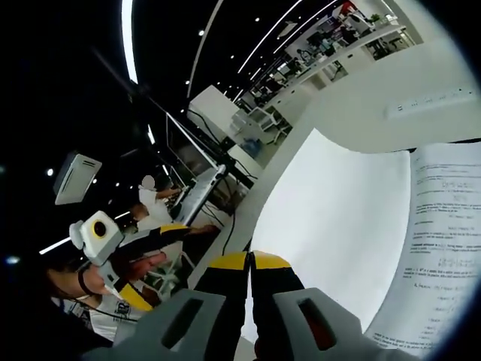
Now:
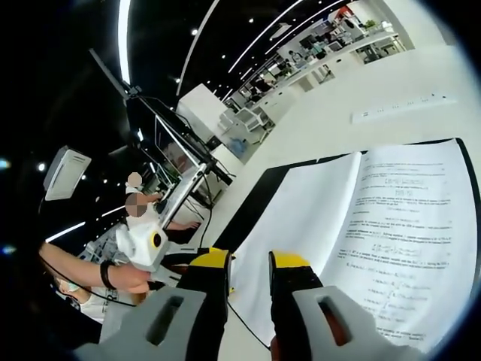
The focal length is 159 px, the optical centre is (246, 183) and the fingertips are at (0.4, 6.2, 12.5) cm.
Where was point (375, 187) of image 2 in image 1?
[434, 192]
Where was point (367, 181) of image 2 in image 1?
[425, 185]
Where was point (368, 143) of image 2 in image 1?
[408, 141]
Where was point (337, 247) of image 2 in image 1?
[402, 265]
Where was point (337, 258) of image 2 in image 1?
[404, 278]
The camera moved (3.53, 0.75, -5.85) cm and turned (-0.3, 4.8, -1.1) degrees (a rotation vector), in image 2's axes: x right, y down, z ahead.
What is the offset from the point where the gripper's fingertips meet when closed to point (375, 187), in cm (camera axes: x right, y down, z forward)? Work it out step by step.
Match in image 1: (434, 192)
Lens distortion: too large to triangulate
Depth by eye ≈ 14.9 cm
Right of the camera ≈ 15.9 cm
Down from the camera ≈ 0.5 cm
From the fingertips = (right, down, depth) - fingertips = (15.9, 0.5, 14.9) - (0.4, 6.2, 12.5) = (15.5, -5.7, 2.4) cm
Between the fingers? no
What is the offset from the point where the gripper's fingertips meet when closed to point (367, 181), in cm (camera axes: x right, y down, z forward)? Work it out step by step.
Match in image 1: (425, 185)
Lens distortion: too large to triangulate
Depth by eye ≈ 16.4 cm
Right of the camera ≈ 15.9 cm
Down from the camera ≈ -0.3 cm
From the fingertips = (right, down, depth) - fingertips = (15.9, -0.3, 16.4) - (0.4, 6.2, 12.5) = (15.5, -6.5, 3.9) cm
Between the fingers? no
